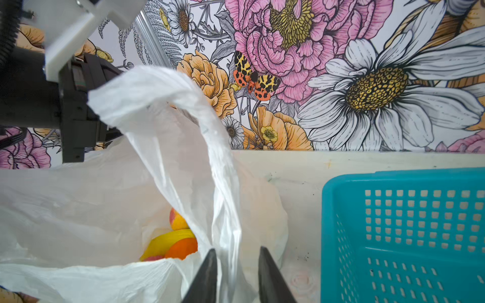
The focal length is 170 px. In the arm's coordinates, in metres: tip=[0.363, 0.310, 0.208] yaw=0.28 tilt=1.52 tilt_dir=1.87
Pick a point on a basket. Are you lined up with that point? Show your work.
Basket: pixel (403, 226)
Where the gripper would land if it went straight down: (236, 258)
Gap right in the image ≈ 0.174 m
Gap up in the image ≈ 0.091 m
Image right, in the arm's axes = (cos(yaw), sin(yaw)) = (cos(0.28), sin(0.28)) = (0.961, 0.276)
Image up, in the arm's axes = (-sin(yaw), cos(yaw)) = (-0.276, 0.961)
Move = gap right × image right + gap up × image up = 0.174 × (0.961, 0.276) + 0.091 × (-0.276, 0.961) = (0.142, 0.135) m
Target = tip + move = (0.363, 0.310) + (0.142, 0.135) = (0.505, 0.445) m
Length of the move = √(0.142² + 0.135²) = 0.196 m
Lined up (within 0.02 m)? 0.196 ≥ 0.02, so no
